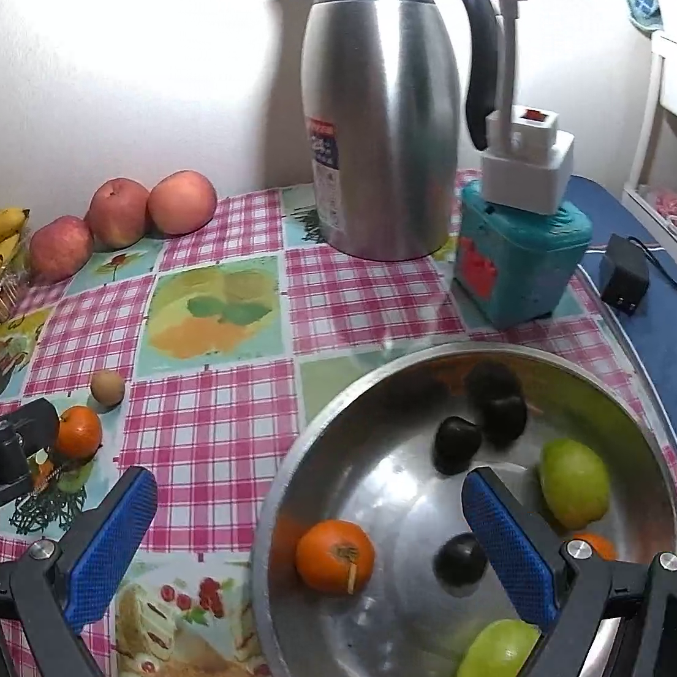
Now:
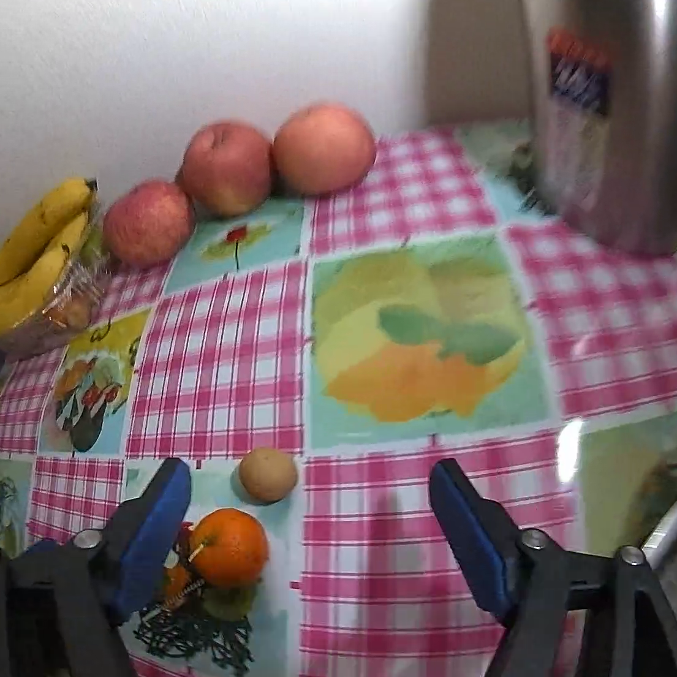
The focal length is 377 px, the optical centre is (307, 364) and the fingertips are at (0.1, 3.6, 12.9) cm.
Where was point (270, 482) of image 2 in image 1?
[109, 391]
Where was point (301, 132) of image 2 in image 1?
[163, 190]
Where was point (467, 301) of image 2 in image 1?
[243, 292]
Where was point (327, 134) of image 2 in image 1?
[180, 192]
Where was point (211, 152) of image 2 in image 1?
[108, 200]
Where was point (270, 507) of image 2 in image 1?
[108, 413]
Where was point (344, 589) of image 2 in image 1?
[144, 458]
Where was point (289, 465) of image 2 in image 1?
[122, 385]
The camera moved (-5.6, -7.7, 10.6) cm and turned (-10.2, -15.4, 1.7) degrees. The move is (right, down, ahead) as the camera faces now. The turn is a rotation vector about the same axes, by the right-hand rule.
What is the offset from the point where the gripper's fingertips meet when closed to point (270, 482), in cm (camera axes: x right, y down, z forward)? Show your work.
Match in image 1: (109, 391)
Lens distortion: large, but it has little effect on this depth
Without the rotation = (109, 391) rotated by (10.2, 15.4, -1.7) degrees = (225, 328)
Disparity in y = 328 - 482 = -154 px
Pixels from centre = 328 - 364 = -36 px
Depth = (focal length × move down - pixels from centre × move ahead) / disparity = (377 × (-7.7) - (-36) × 10.6) / (-154) = (-2902.9 - (-381.6)) / (-154) = -2521.3 / (-154) = 16.4 cm
Right of the camera ≈ -1.6 cm
Down from the camera ≈ 5.3 cm
From the fingertips = (right, down, depth) - fingertips = (-1.6, 5.3, 16.4) - (0.1, 3.6, 12.9) = (-1.7, 1.7, 3.5) cm
Between the fingers? no
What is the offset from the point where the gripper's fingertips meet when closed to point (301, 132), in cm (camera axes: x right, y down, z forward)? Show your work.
Match in image 1: (163, 190)
Lens distortion: too large to triangulate
Estimated depth ≈ 21.7 cm
Right of the camera ≈ -0.4 cm
Down from the camera ≈ -15.6 cm
From the fingertips = (right, down, depth) - fingertips = (-0.4, -15.6, 21.7) - (0.1, 3.6, 12.9) = (-0.5, -19.2, 8.8) cm
Between the fingers? no
